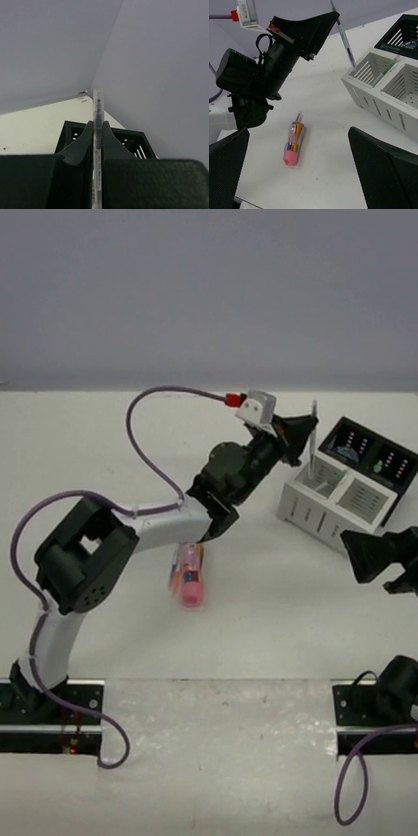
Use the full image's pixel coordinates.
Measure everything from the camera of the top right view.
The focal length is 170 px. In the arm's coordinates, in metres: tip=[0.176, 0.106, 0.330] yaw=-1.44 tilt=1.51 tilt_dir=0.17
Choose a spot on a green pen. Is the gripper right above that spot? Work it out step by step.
Green pen: pixel (387, 70)
Where the gripper would land: (382, 187)
Offset right in the picture ~ 0.092 m
Offset up in the picture ~ 0.208 m
Picture right, in the arm's axes = (cos(yaw), sin(yaw)) = (cos(-1.44), sin(-1.44)) = (0.130, -0.991)
Picture up, in the arm's axes = (-sin(yaw), cos(yaw)) = (0.991, 0.130)
Move = offset right * picture right + offset up * picture up = 0.092 * (0.130, -0.991) + 0.208 * (0.991, 0.130) = (0.218, -0.064) m
New position = tip + move = (0.176, 0.106) + (0.218, -0.064) = (0.394, 0.042) m
Length of the move = sqrt(0.218**2 + (-0.064)**2) = 0.227 m
Lined up (within 0.02 m)? 0.227 >= 0.02, so no
